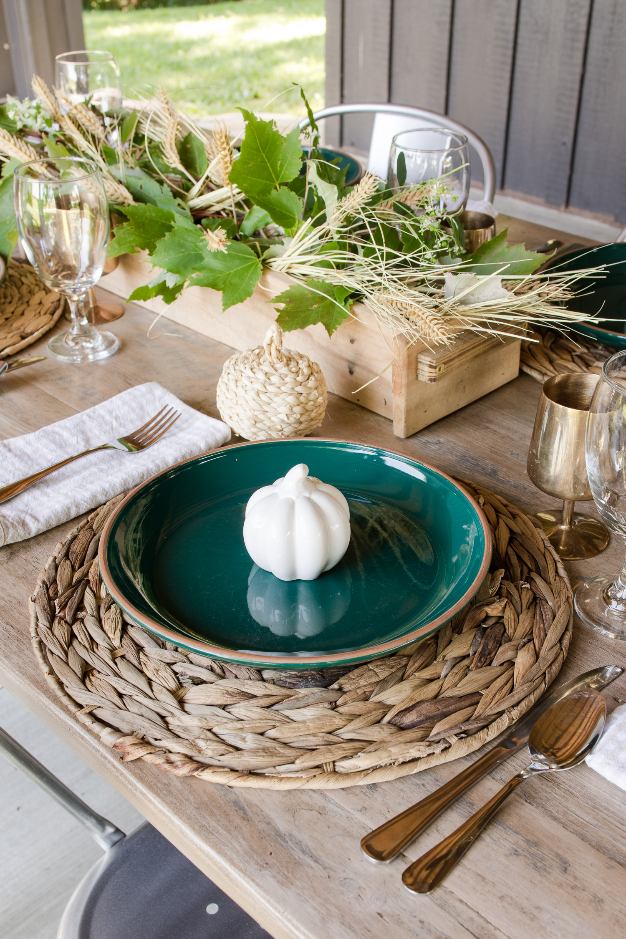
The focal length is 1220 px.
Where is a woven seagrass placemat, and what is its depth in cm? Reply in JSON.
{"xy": [311, 702], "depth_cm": 77.4}
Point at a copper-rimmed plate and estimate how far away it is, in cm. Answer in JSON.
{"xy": [277, 616], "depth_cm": 82.1}
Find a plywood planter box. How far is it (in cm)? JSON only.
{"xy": [344, 350], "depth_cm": 111.4}
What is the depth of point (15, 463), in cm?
99.6
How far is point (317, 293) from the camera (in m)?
1.064
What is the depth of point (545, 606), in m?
0.841
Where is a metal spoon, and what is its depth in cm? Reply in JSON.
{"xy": [546, 755], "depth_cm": 75.0}
